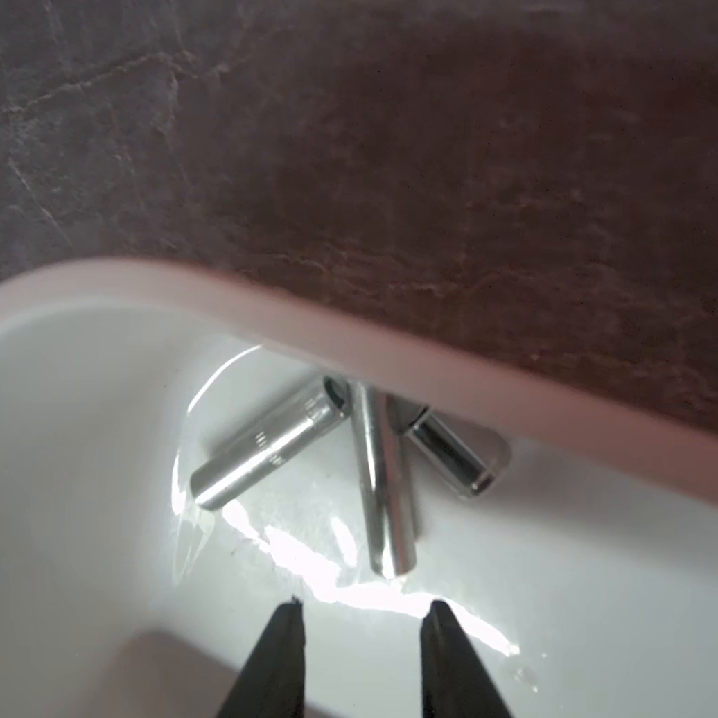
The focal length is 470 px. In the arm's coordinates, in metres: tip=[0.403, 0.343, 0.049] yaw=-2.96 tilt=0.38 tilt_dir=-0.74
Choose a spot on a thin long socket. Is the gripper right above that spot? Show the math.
Thin long socket: at (387, 491)
Spot straight below the gripper: (382, 560)
Gap right in the picture ≈ 0.001 m
Gap up in the picture ≈ 0.018 m
Picture right, in the arm's axes = (cos(yaw), sin(yaw)) = (cos(-2.96), sin(-2.96)) = (-0.984, -0.181)
Picture up, in the arm's axes = (-sin(yaw), cos(yaw)) = (0.181, -0.984)
Move = gap right · picture right + gap up · picture up = 0.001 · (-0.984, -0.181) + 0.018 · (0.181, -0.984) = (0.002, -0.018) m
Goal = tip + move = (0.403, 0.343) + (0.002, -0.018) = (0.405, 0.325) m
Length of the move = √(0.002² + (-0.018)²) = 0.018 m
Lined up (within 0.02 m)? 0.018 < 0.02, so yes
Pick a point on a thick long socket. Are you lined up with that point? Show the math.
Thick long socket: at (267, 448)
Spot straight below the gripper: (382, 560)
Gap right in the picture ≈ -0.031 m
Gap up in the picture ≈ 0.026 m
Picture right, in the arm's axes = (cos(yaw), sin(yaw)) = (cos(-2.96), sin(-2.96)) = (-0.984, -0.181)
Picture up, in the arm's axes = (-sin(yaw), cos(yaw)) = (0.181, -0.984)
Move = gap right · picture right + gap up · picture up = -0.031 · (-0.984, -0.181) + 0.026 · (0.181, -0.984) = (0.035, -0.020) m
Goal = tip + move = (0.403, 0.343) + (0.035, -0.020) = (0.438, 0.323) m
Length of the move = √(0.035² + (-0.020)²) = 0.040 m
Lined up (within 0.02 m)? 0.040 ≥ 0.02, so no
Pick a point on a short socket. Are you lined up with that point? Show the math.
Short socket: at (448, 454)
Spot straight below the gripper: (382, 560)
Gap right in the picture ≈ 0.015 m
Gap up in the picture ≈ 0.029 m
Picture right, in the arm's axes = (cos(yaw), sin(yaw)) = (cos(-2.96), sin(-2.96)) = (-0.984, -0.181)
Picture up, in the arm's axes = (-sin(yaw), cos(yaw)) = (0.181, -0.984)
Move = gap right · picture right + gap up · picture up = 0.015 · (-0.984, -0.181) + 0.029 · (0.181, -0.984) = (-0.010, -0.031) m
Goal = tip + move = (0.403, 0.343) + (-0.010, -0.031) = (0.393, 0.312) m
Length of the move = √((-0.010)² + (-0.031)²) = 0.033 m
Lined up (within 0.02 m)? 0.033 ≥ 0.02, so no
